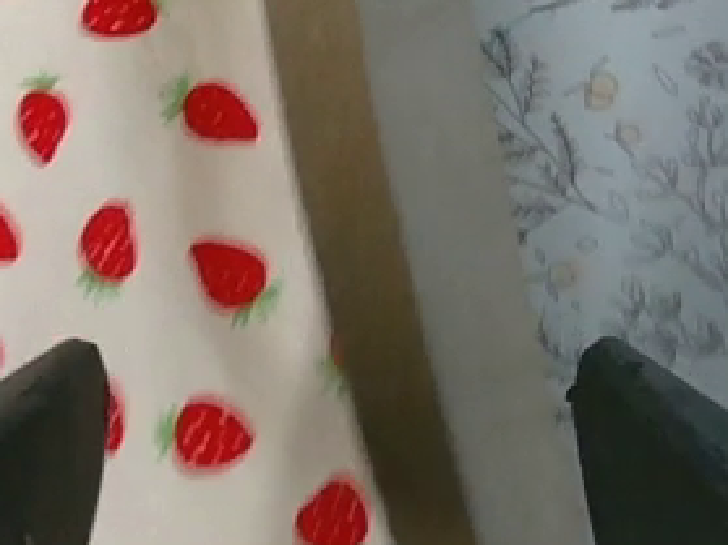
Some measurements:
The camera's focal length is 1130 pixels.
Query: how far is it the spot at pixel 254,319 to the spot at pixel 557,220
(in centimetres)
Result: 17.9 cm
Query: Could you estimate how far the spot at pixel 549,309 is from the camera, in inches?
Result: 15.2 in
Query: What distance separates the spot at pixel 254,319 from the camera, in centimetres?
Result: 24.0 cm
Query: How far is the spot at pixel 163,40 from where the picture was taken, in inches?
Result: 9.7 in
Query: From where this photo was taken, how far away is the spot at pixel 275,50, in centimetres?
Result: 14.0 cm
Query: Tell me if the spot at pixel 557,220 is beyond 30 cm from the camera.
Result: Yes
